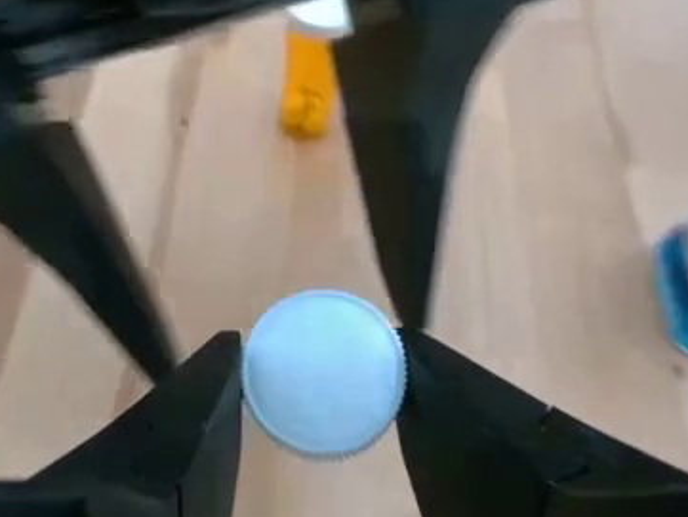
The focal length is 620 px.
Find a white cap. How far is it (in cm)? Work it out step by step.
Pixel: (324, 367)
Endpoints: (323, 290), (323, 456)
Apparent span = 456 - 290 = 166 px
Actual span ≈ 2.6 cm
Depth = focal length × actual span / apparent span = 620 × 2.6 / 166 = 9.7 cm
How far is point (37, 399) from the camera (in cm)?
20.4
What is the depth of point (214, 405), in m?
0.07
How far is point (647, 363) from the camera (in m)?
0.22
